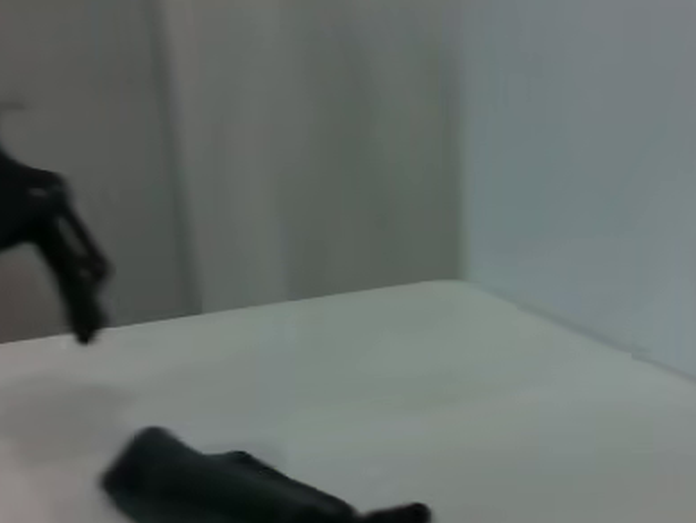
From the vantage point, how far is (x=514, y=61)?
0.857m

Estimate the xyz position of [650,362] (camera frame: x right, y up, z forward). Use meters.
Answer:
(0.213, -0.071, 0.752)

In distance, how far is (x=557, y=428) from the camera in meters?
0.646

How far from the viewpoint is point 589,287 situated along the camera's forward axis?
80.8 cm

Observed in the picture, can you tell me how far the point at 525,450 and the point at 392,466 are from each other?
7.9 centimetres

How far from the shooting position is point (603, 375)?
0.728 m

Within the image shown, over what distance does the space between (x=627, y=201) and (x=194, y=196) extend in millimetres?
1350

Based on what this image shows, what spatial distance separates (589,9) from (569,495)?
366 millimetres

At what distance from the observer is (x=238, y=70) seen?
1740 millimetres

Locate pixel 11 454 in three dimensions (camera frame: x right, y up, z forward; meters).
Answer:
(-0.195, -0.112, 0.640)

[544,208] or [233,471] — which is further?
[544,208]

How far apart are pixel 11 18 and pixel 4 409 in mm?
1301

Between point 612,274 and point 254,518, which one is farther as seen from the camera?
point 612,274

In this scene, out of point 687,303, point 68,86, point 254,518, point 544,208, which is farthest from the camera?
point 68,86

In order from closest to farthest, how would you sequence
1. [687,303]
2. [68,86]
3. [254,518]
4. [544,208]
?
[254,518] → [687,303] → [544,208] → [68,86]

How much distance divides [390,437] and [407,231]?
76.2 cm

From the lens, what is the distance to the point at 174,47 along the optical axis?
1950 mm

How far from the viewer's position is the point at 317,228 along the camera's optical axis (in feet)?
5.281

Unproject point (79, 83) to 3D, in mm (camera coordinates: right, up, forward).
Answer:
(-459, 304, 1928)

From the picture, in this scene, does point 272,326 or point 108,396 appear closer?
point 108,396

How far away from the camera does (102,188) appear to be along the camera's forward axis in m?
1.995

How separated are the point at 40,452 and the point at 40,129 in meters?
1.383

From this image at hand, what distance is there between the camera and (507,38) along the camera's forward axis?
0.863 m
